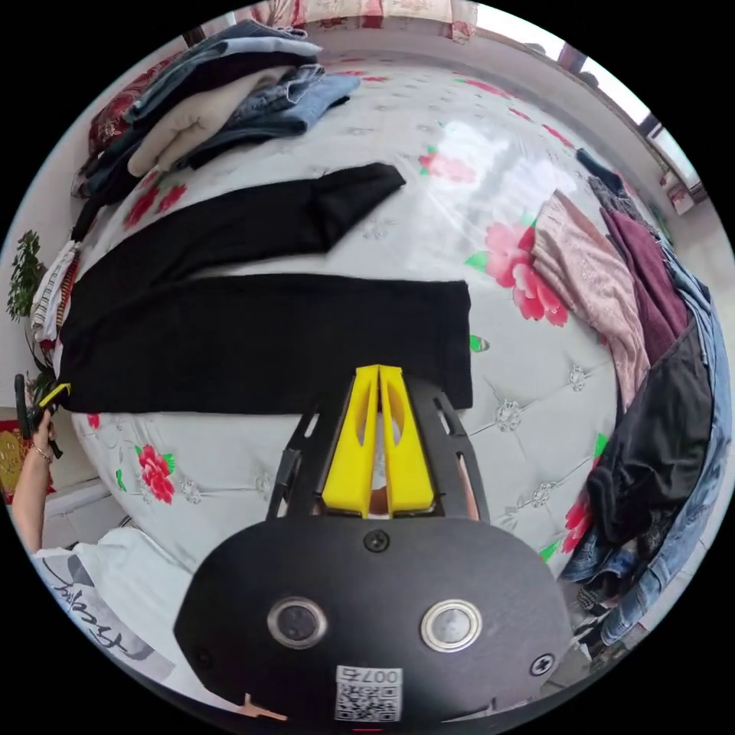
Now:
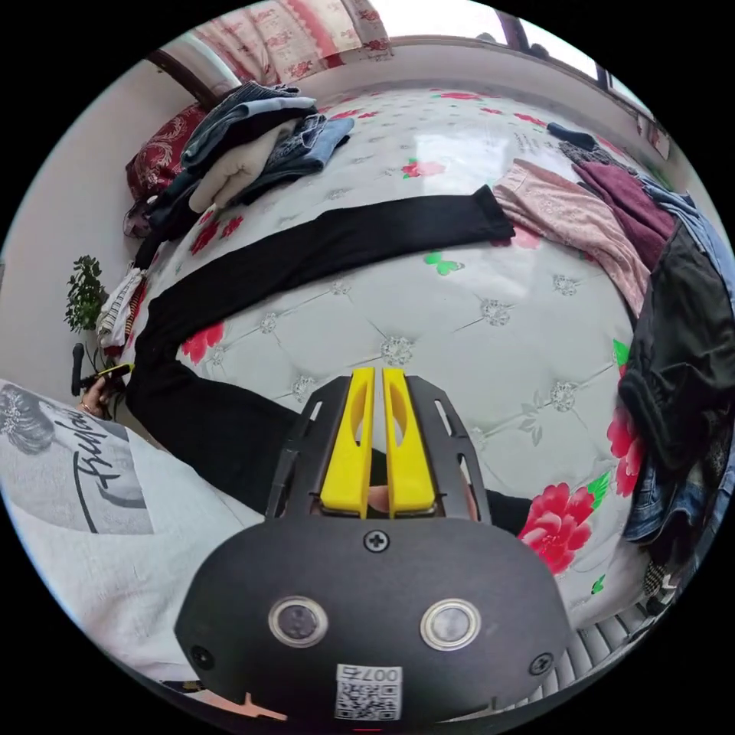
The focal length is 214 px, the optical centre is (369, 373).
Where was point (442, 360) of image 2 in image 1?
hidden
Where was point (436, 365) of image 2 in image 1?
hidden
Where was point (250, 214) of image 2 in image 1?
[197, 181]
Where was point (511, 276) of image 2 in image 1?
[533, 365]
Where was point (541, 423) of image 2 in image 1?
[517, 518]
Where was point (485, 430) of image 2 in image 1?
hidden
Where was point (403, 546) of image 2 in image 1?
on the gripper
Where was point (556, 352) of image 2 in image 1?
[550, 454]
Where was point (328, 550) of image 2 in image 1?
on the gripper
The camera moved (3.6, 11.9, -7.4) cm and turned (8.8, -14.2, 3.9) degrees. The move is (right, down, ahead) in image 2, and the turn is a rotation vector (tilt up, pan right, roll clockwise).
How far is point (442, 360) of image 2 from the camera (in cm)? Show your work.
Same point in image 1: hidden, so can't triangulate
Depth ≈ 21.3 cm
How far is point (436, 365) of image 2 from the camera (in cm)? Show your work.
Same point in image 1: hidden, so can't triangulate
Depth ≈ 21.3 cm
